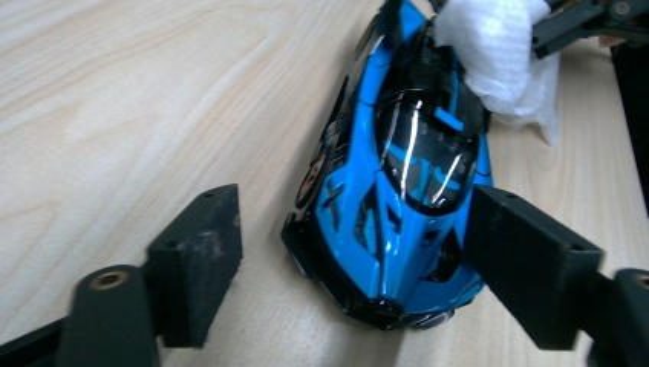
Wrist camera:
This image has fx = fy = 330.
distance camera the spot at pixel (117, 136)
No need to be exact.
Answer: The camera is 11 cm from the spot at pixel (117, 136).
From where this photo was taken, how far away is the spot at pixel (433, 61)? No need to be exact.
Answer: The spot at pixel (433, 61) sits about 11 cm away.
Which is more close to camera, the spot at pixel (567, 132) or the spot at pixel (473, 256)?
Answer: Closer: the spot at pixel (473, 256)
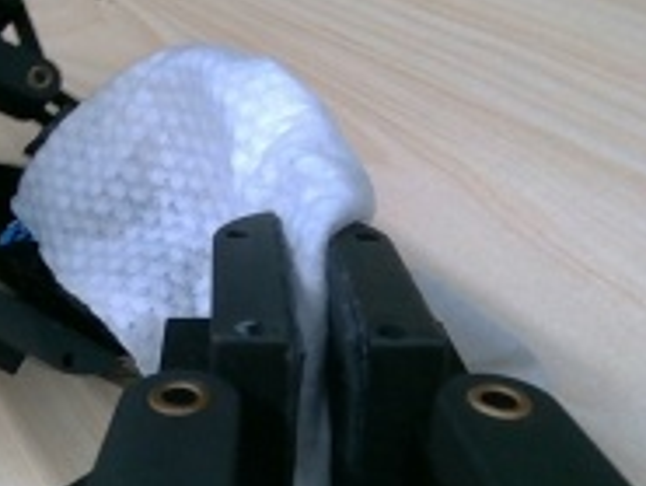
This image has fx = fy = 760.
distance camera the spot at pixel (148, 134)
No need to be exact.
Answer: The camera is 12 cm from the spot at pixel (148, 134).
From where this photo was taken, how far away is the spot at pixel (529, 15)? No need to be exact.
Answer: The spot at pixel (529, 15) sits about 24 cm away.
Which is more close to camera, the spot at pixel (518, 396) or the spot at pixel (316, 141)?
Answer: Closer: the spot at pixel (518, 396)
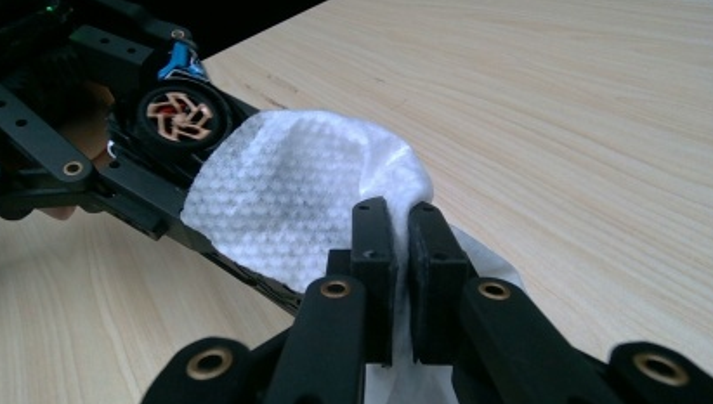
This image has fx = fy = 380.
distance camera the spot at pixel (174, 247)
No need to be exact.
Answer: The camera is 24 cm from the spot at pixel (174, 247).
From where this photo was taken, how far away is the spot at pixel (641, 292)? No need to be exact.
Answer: The spot at pixel (641, 292) sits about 17 cm away.
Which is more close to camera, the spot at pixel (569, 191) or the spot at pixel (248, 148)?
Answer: Closer: the spot at pixel (248, 148)
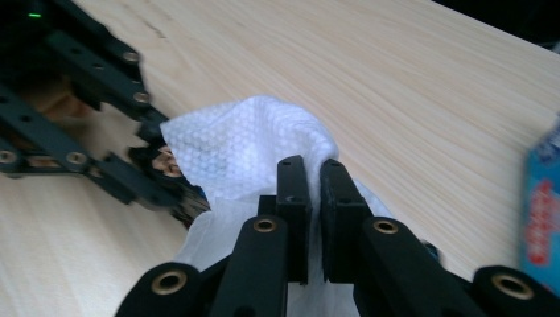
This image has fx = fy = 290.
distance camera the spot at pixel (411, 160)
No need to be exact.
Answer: The camera is 22 cm from the spot at pixel (411, 160).
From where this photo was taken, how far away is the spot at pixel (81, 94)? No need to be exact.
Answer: The spot at pixel (81, 94) sits about 17 cm away.
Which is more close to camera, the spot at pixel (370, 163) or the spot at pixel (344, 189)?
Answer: Closer: the spot at pixel (344, 189)
